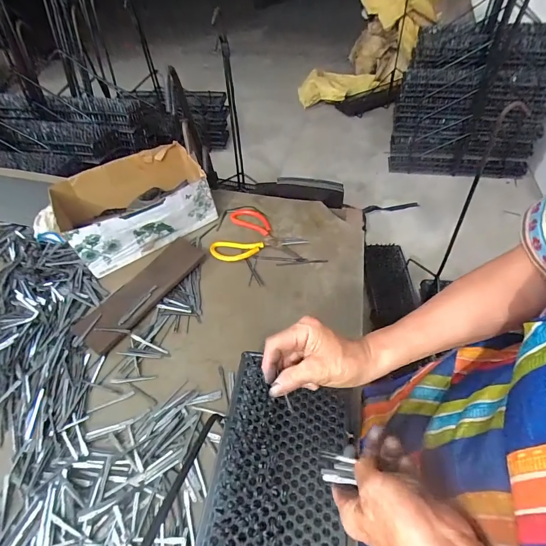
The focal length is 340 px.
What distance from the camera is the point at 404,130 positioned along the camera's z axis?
1.521 meters

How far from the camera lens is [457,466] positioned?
0.311 meters

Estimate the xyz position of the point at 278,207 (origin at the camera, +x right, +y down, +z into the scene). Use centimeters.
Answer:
(1.3, -15.0, 78.0)

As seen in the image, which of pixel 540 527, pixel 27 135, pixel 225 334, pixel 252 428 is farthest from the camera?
pixel 27 135

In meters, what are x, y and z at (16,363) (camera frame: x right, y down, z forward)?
(-0.412, 0.145, 0.549)

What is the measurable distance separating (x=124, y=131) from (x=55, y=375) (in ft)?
3.489

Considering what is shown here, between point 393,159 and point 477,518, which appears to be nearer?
point 477,518

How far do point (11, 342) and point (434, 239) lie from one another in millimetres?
1361

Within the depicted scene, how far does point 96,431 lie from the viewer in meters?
0.475

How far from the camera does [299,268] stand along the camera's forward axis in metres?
0.647

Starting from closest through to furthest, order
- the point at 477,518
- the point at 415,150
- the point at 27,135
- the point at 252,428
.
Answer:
the point at 477,518
the point at 252,428
the point at 27,135
the point at 415,150

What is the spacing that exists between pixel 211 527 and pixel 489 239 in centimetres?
156.3

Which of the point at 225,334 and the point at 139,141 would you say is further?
the point at 139,141

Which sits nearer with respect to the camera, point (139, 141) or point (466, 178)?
point (139, 141)

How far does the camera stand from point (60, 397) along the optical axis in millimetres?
507

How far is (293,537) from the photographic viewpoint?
12.97 inches

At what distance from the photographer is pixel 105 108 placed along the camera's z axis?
131.8 cm

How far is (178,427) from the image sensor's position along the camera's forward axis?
468 millimetres

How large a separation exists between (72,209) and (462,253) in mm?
1414

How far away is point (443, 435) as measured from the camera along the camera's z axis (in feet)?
1.145

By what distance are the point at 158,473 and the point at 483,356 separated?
0.426m

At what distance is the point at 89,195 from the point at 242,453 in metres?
0.633

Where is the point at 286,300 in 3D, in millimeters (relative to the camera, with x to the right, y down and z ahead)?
(23, 47, 589)
